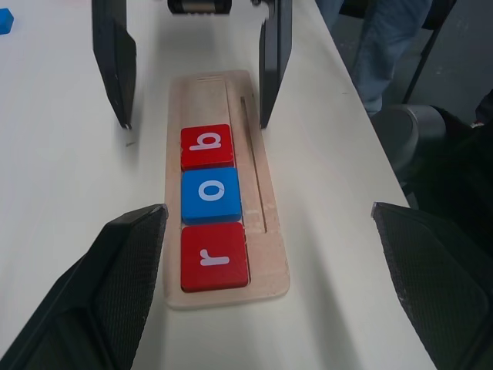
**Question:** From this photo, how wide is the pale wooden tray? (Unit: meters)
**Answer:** 0.056

